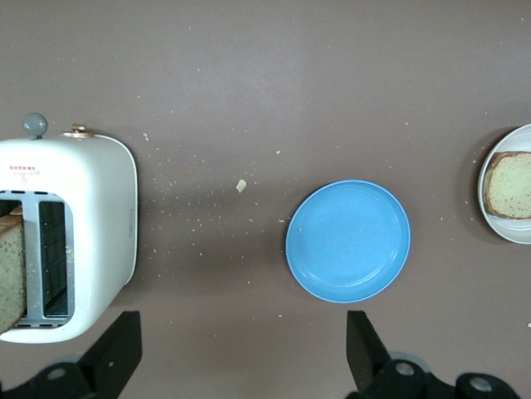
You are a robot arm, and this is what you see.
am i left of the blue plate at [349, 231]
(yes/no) Yes.
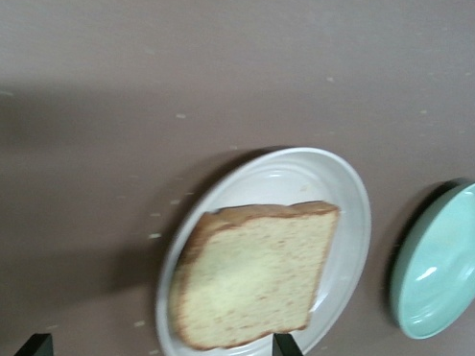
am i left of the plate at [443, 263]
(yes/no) Yes.
